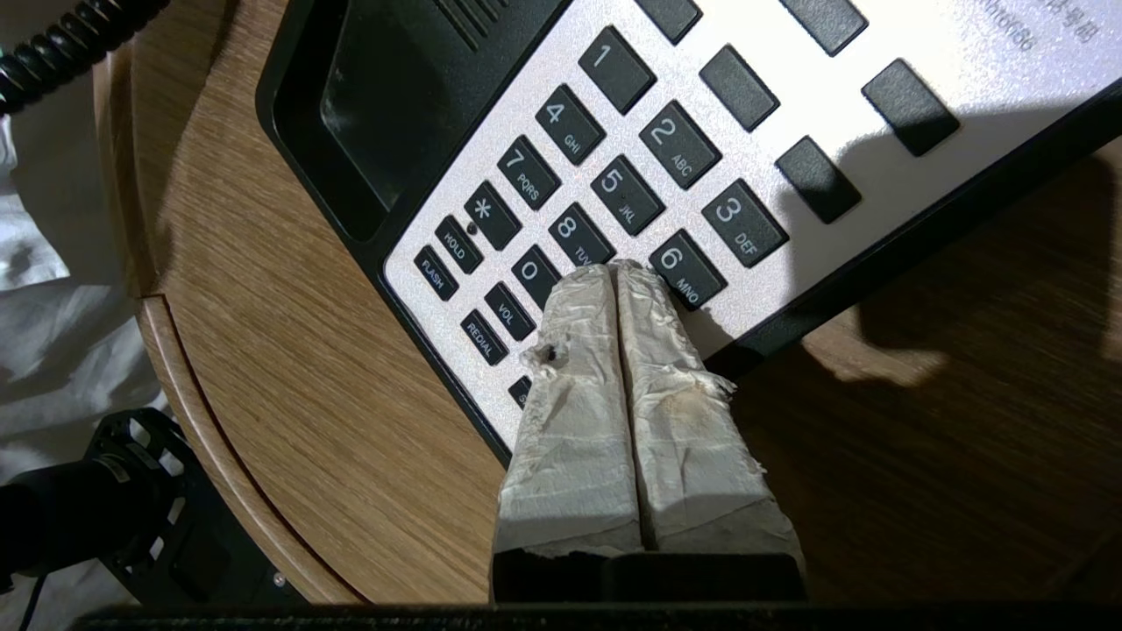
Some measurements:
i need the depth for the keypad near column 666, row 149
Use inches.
4.2 in
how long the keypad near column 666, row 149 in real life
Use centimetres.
1.4 cm
